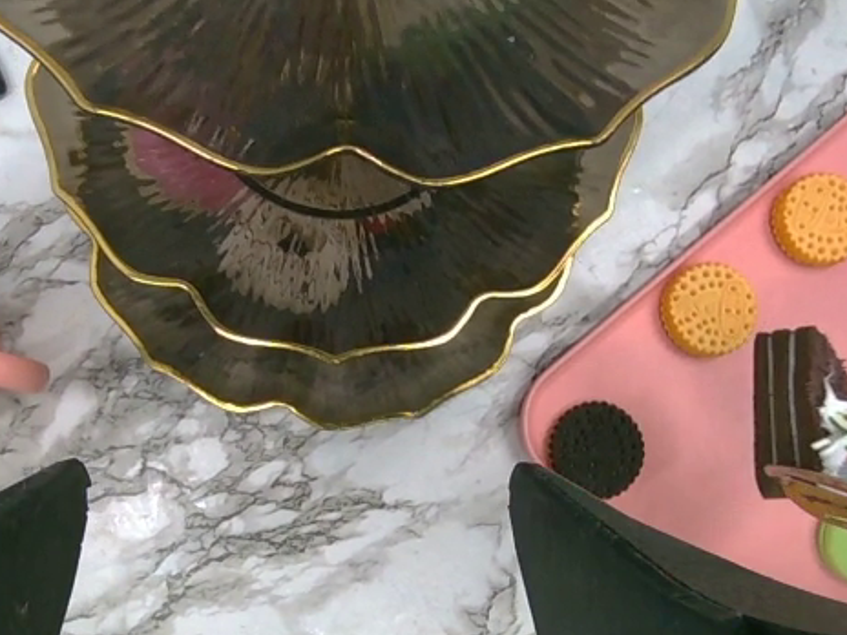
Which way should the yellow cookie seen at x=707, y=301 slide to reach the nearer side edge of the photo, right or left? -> Right
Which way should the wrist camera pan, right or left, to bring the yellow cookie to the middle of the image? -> Right
